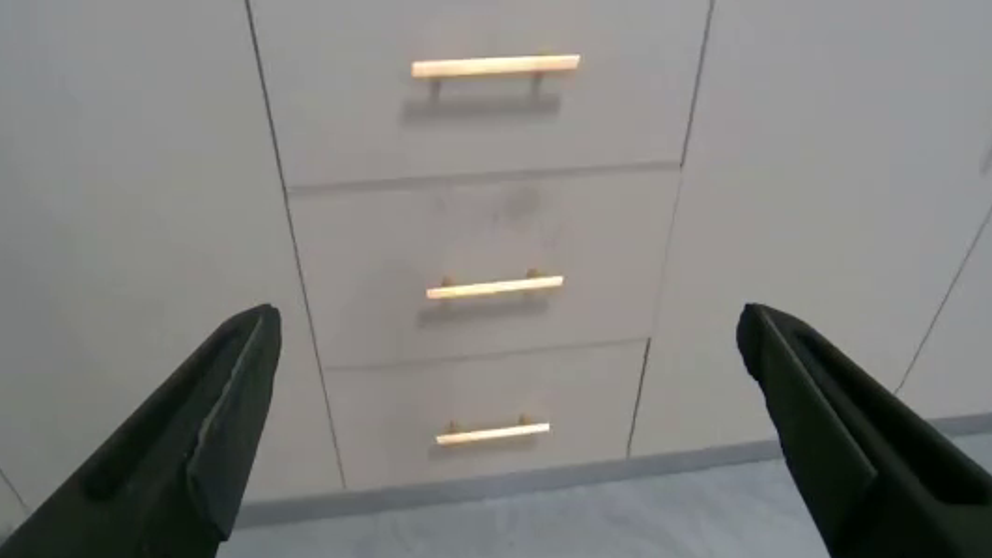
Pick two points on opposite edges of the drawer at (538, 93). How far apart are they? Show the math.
Real size ≈ 39.6 cm
Endpoints: (269, 93), (692, 93)
Apparent size = 692 − 269 = 423 px
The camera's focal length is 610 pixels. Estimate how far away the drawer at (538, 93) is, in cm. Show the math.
Distance from the camera = focal length × real size / apparent size = 610 × 39.6 / 423 = 57.1 cm
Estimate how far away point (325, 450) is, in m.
0.77
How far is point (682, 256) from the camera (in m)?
0.70
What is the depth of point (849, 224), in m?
0.72
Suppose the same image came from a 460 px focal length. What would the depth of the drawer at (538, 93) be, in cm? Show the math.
Distance from the camera = focal length × real size / apparent size = 460 × 39.6 / 423 = 43.1 cm
